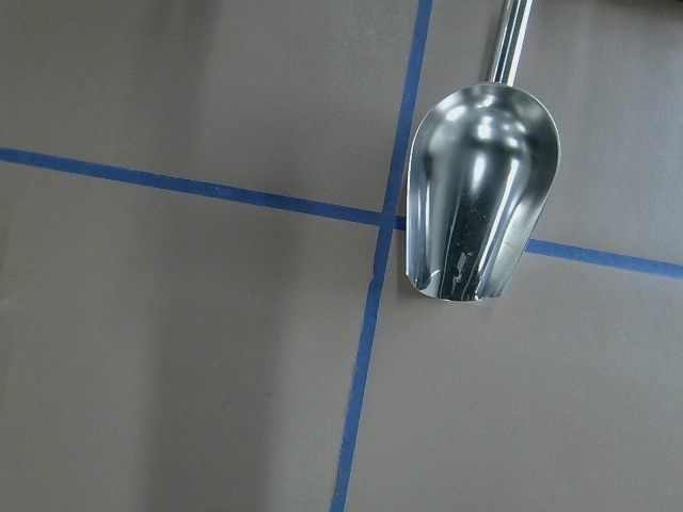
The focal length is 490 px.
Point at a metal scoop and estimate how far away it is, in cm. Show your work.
Position in the image: (485, 155)
Edge pixels: (437, 297), (522, 41)
Size in the image = sqrt((522 - 437)**2 + (297 - 41)**2) = 270 px
Physical size ~ 17.7 cm
Depth = focal length * physical size / size in the image = 490 * 17.7 / 270 = 32.1 cm
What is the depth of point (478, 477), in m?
0.359
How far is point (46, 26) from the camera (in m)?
0.358
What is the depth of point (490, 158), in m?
0.324
